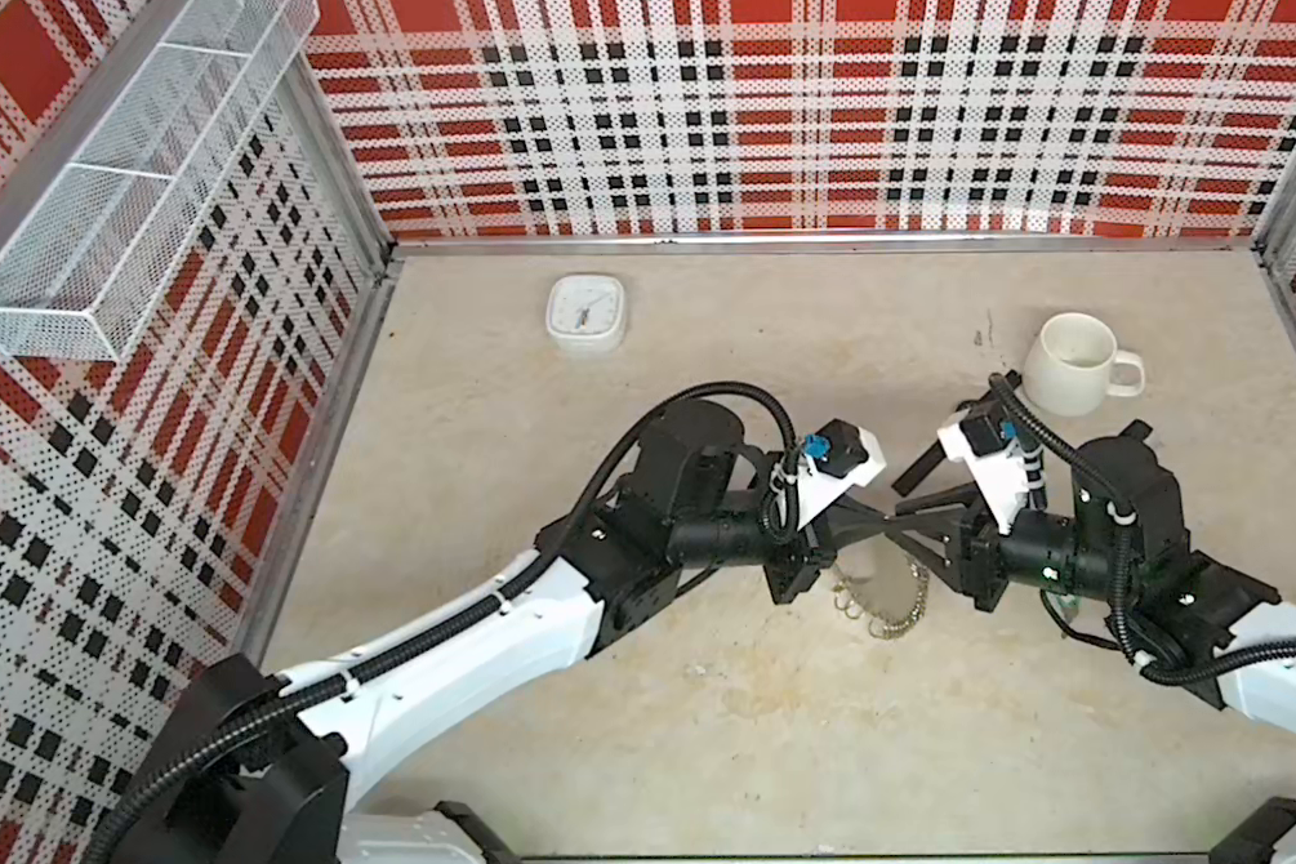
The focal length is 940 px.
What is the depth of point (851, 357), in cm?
113.2
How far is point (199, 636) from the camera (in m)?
0.911
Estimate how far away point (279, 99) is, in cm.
106.9
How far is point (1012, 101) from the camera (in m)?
1.144
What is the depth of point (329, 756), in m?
0.425
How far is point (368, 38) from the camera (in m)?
1.055
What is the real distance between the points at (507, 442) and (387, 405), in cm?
16.2
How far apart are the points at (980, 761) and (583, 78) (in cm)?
83.6
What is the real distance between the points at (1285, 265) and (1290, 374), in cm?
22.7
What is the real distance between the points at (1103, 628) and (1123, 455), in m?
0.340
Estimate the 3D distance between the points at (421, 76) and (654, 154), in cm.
28.7
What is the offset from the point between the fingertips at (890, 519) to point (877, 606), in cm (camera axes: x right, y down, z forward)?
0.2, 10.9, 12.8
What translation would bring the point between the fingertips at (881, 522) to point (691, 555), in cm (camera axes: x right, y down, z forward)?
-14.4, 0.3, -9.7
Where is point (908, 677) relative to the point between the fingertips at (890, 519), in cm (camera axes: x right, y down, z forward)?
2.8, 16.8, 10.2
